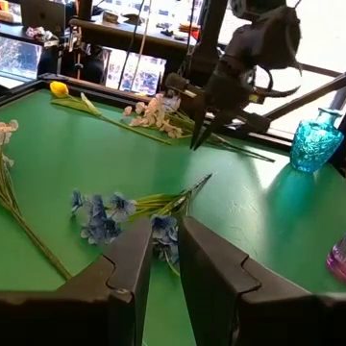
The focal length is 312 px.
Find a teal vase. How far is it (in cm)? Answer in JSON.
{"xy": [316, 139], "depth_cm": 63.3}
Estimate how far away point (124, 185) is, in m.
0.475
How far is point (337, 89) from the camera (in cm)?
68.7
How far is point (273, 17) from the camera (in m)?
0.414
